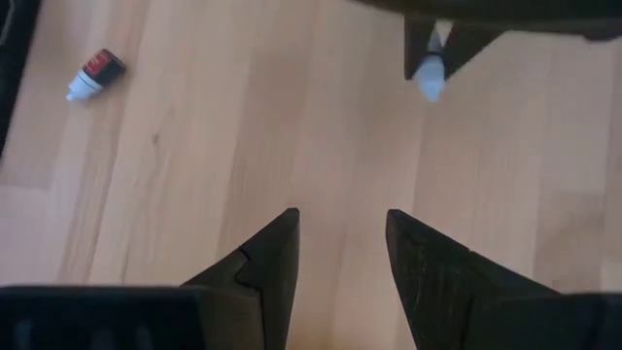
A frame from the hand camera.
How long is the small dark food coloring bottle? No need to be exact. Don't use digits. Answer: five centimetres
